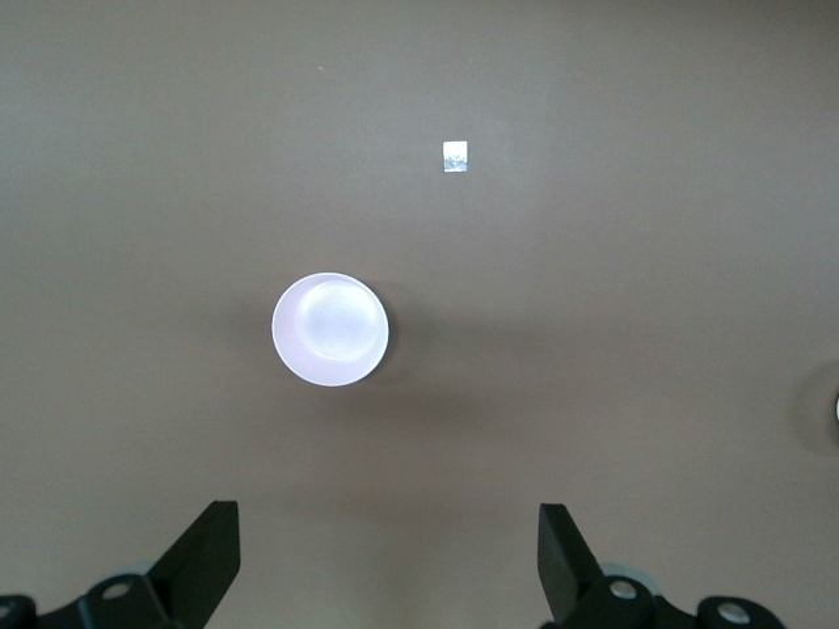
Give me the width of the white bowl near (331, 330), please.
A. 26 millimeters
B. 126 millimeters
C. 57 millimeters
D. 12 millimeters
B.
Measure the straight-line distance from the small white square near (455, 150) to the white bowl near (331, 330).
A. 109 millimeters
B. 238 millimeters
B.
